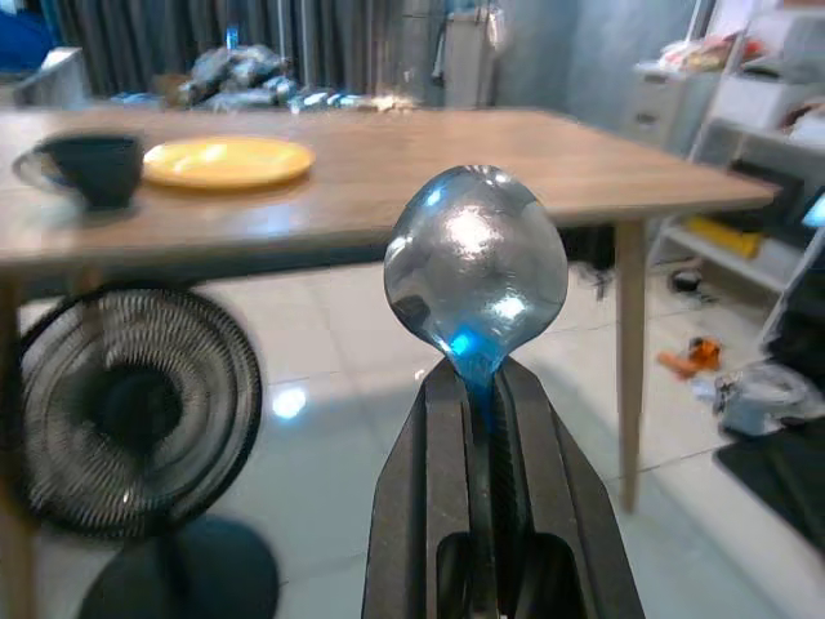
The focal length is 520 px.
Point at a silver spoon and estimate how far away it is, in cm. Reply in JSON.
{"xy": [477, 258], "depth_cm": 11.2}
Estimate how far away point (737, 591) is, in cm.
90.6
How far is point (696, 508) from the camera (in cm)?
105.8
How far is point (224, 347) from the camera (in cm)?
65.0
